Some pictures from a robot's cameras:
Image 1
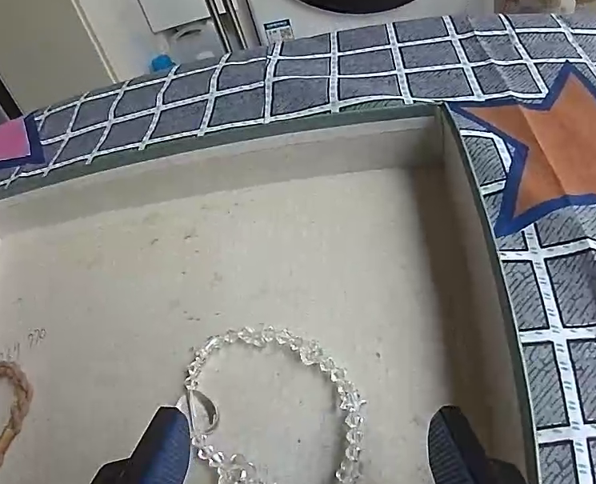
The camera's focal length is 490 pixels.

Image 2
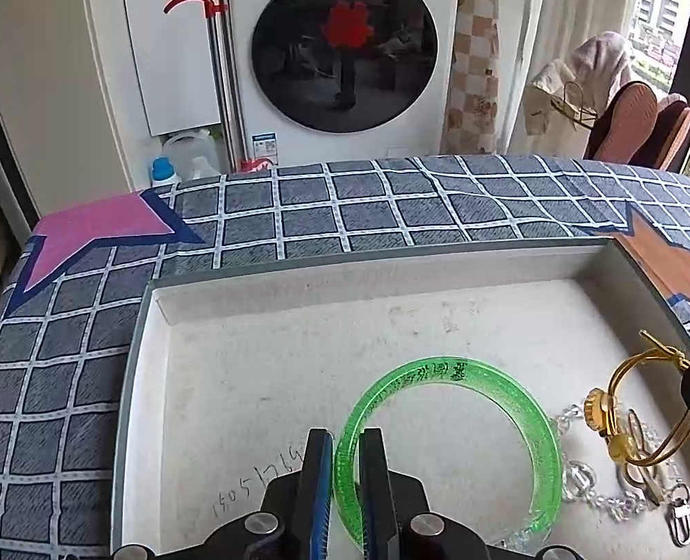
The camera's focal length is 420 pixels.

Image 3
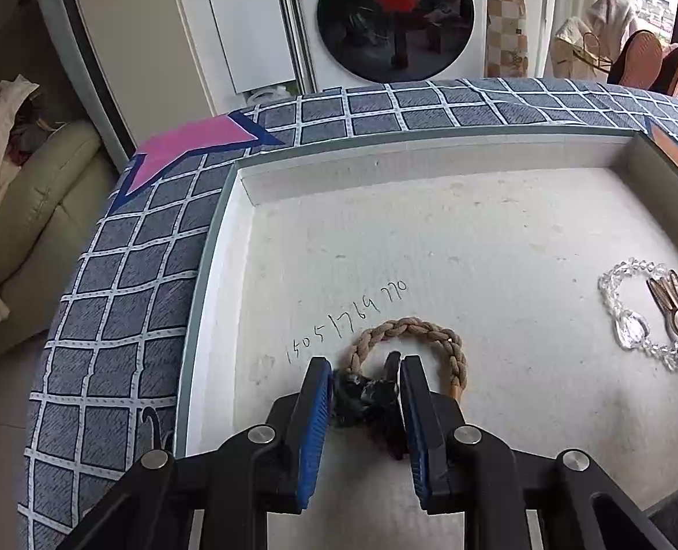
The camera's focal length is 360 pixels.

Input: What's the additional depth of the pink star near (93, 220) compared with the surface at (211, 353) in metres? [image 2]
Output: 0.101 m
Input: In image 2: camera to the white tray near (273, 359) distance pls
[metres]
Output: 0.213 m
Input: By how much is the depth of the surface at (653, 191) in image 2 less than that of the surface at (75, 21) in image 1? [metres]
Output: 0.469 m
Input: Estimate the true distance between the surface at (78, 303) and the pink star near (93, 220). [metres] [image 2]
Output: 0.100 m
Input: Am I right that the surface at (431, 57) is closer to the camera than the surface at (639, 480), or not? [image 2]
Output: No
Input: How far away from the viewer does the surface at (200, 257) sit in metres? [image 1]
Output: 0.228 m
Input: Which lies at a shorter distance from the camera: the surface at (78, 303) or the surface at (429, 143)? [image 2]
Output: The surface at (78, 303)
